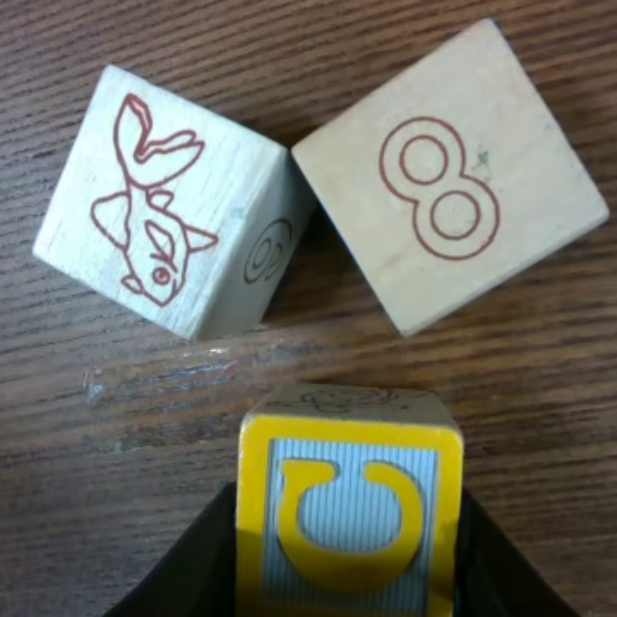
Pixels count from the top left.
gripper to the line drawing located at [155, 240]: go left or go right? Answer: left
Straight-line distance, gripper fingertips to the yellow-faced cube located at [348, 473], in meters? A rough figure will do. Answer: 0.03
